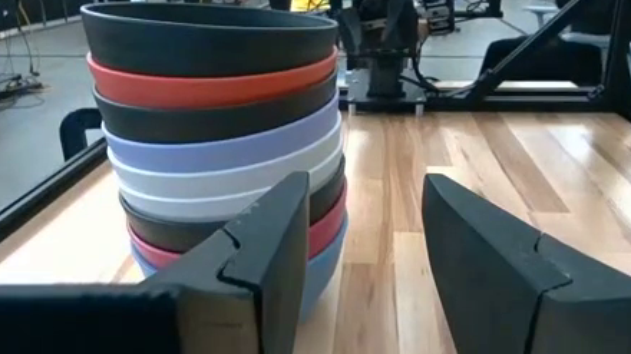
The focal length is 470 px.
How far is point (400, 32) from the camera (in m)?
0.647
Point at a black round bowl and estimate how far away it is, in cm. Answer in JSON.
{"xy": [161, 39], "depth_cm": 21.9}
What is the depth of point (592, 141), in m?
0.628
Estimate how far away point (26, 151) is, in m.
2.953
